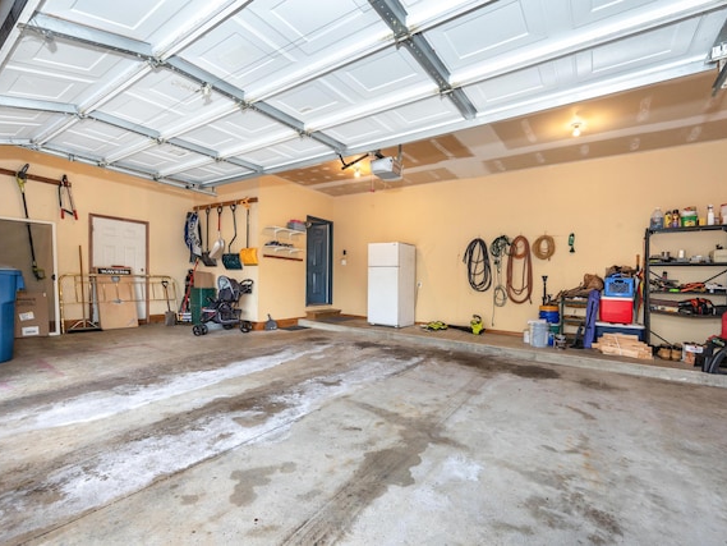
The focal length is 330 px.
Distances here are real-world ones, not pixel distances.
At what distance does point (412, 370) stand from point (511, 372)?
1.28m

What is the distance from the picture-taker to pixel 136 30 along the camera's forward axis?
229cm

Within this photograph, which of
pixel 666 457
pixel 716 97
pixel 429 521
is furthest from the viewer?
pixel 716 97

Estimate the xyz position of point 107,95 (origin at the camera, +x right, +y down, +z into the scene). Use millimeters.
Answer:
(-2226, -1552, 2994)

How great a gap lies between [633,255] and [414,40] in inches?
211

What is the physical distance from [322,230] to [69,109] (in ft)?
19.7

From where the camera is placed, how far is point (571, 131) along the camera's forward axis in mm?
4554

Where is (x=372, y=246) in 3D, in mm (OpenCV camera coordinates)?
(211, -582, 7251)

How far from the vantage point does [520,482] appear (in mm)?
1919

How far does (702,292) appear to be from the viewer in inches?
179

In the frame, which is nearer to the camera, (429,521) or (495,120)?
(429,521)

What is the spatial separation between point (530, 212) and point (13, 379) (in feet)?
25.4

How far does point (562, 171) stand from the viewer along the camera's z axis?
19.6 ft

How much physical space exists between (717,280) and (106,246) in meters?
10.7

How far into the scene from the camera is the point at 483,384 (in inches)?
146

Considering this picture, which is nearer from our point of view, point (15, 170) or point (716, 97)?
point (716, 97)

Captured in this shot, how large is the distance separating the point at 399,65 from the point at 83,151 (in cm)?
435

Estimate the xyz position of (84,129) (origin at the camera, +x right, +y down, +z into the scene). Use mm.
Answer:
(-3045, -1569, 3765)

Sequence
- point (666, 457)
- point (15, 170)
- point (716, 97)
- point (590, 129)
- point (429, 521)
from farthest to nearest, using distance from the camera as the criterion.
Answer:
point (15, 170)
point (590, 129)
point (716, 97)
point (666, 457)
point (429, 521)

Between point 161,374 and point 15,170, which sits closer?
point 161,374

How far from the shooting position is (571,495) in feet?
5.92

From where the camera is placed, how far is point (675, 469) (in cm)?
205

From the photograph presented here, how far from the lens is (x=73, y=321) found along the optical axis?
6515mm
